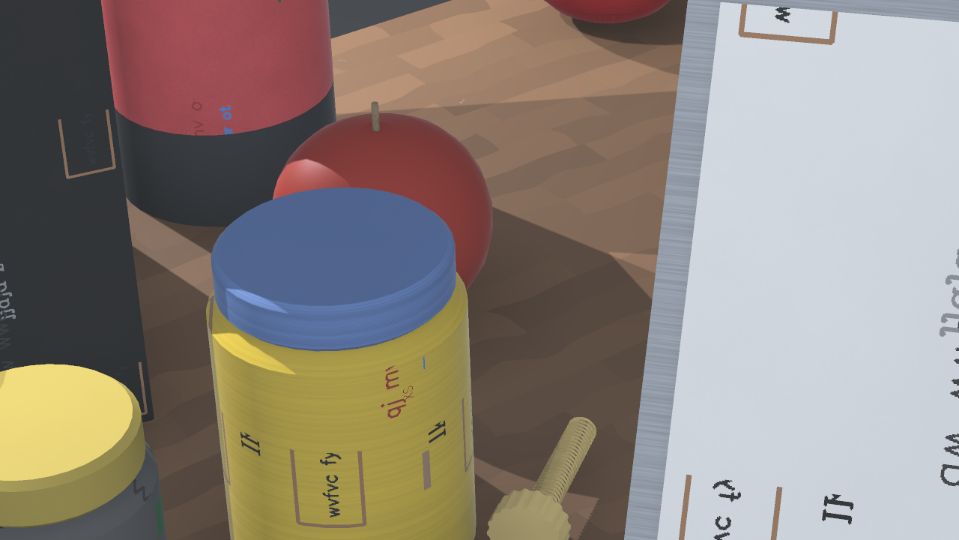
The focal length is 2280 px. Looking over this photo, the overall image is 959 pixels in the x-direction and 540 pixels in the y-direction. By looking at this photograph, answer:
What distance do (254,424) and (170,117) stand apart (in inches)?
9.37

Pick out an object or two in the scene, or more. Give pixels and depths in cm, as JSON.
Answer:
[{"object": "bolt", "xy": [547, 492], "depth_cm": 70.4}]

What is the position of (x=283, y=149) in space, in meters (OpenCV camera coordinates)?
(-0.075, -0.046, 0.874)

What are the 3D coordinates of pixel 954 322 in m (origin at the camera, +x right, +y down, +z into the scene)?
(0.124, 0.014, 0.595)

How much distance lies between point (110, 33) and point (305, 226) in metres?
0.23

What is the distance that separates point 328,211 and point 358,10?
1.94 m

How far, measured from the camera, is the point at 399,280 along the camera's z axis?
2.088ft

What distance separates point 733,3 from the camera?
2.010 feet

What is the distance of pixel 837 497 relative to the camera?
600mm

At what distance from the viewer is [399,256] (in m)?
0.65

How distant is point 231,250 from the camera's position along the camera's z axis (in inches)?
25.71

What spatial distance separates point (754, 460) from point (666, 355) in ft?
0.12

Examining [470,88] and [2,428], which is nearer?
[2,428]

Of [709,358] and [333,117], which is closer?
[709,358]

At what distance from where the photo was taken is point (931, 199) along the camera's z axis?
0.60m

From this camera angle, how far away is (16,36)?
68.5 centimetres

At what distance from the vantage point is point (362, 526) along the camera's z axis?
0.66 metres

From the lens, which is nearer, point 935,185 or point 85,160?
point 935,185
